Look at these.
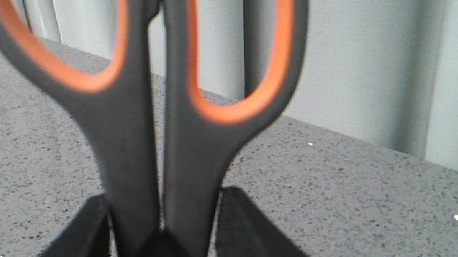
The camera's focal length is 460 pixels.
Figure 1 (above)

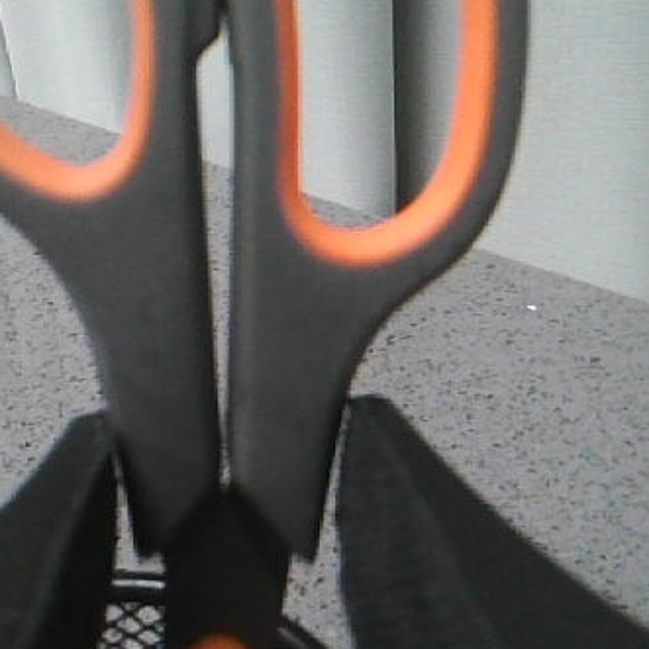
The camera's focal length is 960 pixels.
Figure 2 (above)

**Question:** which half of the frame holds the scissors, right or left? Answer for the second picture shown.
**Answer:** left

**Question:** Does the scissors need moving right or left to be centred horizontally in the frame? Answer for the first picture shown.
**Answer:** right

